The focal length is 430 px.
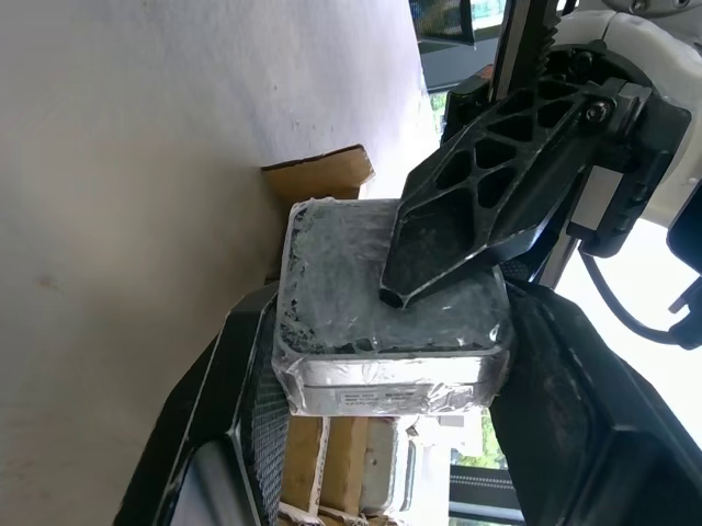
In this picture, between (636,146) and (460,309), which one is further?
(636,146)

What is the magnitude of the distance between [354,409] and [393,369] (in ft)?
0.05

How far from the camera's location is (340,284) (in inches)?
3.27

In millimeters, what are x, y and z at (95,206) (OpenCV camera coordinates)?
(-67, -14, 115)

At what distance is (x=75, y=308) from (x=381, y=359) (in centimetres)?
8.0

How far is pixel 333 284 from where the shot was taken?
0.08 metres

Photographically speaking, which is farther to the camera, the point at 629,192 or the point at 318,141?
the point at 318,141

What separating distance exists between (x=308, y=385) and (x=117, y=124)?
9.6cm

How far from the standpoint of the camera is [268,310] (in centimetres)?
8.4

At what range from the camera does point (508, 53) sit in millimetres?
103

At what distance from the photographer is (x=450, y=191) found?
0.08 metres

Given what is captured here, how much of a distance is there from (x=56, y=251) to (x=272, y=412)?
0.07 metres

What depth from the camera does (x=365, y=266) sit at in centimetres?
8.6

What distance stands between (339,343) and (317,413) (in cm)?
2.3

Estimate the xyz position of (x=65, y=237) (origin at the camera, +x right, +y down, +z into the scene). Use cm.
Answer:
(-6.9, -0.6, 10.6)

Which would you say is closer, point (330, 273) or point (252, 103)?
point (330, 273)

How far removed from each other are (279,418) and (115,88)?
10.5cm

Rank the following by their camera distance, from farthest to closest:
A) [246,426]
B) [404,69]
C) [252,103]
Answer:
[404,69] → [252,103] → [246,426]

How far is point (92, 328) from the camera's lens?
0.11 meters

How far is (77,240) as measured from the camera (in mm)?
109

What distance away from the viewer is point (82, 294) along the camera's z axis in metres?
0.11

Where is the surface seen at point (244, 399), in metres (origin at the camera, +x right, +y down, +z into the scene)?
(-0.015, 0.020, 0.063)

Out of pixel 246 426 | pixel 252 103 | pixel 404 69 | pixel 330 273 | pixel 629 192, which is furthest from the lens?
pixel 404 69
